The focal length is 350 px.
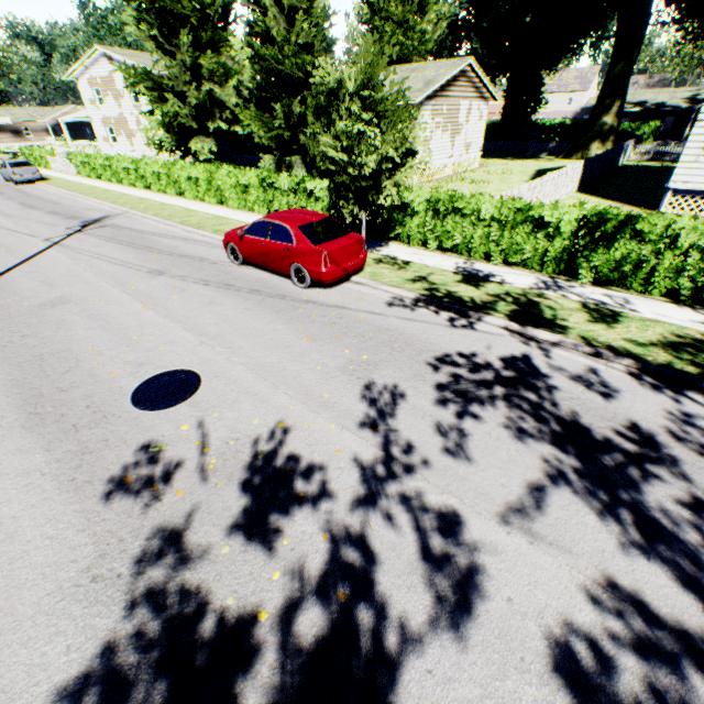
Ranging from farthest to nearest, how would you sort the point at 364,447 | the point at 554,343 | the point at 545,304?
the point at 545,304 → the point at 554,343 → the point at 364,447

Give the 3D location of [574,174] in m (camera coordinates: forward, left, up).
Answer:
(18.06, -11.43, 9.12)

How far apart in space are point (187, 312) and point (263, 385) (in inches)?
147

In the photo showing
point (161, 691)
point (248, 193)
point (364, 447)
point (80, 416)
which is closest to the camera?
point (161, 691)

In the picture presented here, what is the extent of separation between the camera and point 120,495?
441 cm

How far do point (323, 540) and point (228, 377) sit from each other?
3.52 m

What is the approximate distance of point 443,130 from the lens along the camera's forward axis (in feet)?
77.9

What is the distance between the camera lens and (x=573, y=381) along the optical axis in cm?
604

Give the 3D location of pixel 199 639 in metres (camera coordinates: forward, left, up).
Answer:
(3.14, 1.36, -2.57)

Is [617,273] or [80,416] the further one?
[617,273]

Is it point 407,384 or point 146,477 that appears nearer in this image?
point 146,477

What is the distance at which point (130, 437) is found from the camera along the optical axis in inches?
205

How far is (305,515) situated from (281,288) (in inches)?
265

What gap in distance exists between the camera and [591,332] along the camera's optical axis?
7.12 meters

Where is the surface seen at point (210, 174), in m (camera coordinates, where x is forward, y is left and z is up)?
(17.92, 7.20, 9.04)

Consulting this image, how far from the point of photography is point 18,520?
4164mm

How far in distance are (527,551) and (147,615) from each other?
3803 millimetres

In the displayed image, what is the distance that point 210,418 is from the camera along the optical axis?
18.0ft

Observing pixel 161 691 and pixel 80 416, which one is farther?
pixel 80 416

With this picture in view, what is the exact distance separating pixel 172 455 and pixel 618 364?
7613 millimetres

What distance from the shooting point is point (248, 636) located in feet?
10.3

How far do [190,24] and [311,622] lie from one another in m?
34.1

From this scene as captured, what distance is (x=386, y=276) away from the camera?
986cm
